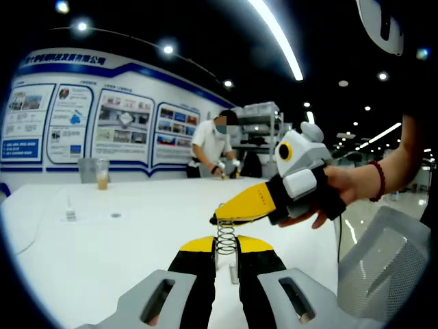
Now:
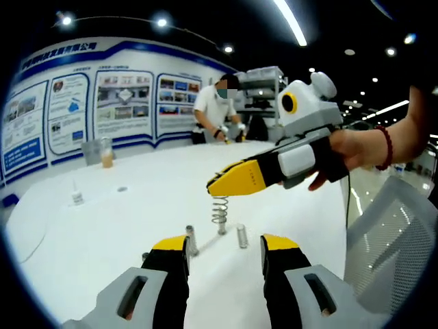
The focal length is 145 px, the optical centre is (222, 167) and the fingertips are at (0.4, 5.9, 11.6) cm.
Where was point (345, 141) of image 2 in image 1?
[339, 177]
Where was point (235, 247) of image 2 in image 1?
[227, 283]
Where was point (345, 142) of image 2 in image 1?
[339, 178]
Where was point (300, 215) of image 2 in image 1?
[293, 251]
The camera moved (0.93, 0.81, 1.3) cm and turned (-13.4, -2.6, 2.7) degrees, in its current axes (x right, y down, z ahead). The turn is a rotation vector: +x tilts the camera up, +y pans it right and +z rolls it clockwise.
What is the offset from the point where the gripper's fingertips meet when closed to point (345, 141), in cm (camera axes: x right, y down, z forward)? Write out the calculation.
Same point in image 1: (339, 177)
Lens distortion: too large to triangulate
Depth by eye ≈ 12.4 cm
Right of the camera ≈ 14.7 cm
Down from the camera ≈ -3.1 cm
From the fingertips = (right, down, depth) - fingertips = (14.7, -3.1, 12.4) - (0.4, 5.9, 11.6) = (14.3, -9.0, 0.8) cm
Would the fingertips close on that exact spot? no
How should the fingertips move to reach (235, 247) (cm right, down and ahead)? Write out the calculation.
Same point in image 1: (227, 283)
Lens distortion: too large to triangulate
Depth by eye ≈ 21.9 cm
Right of the camera ≈ 2.2 cm
Down from the camera ≈ 13.5 cm
From the fingertips = (right, down, depth) - fingertips = (2.2, 13.5, 21.9) - (0.4, 5.9, 11.6) = (1.8, 7.6, 10.3) cm
Would the fingertips close on that exact spot? no
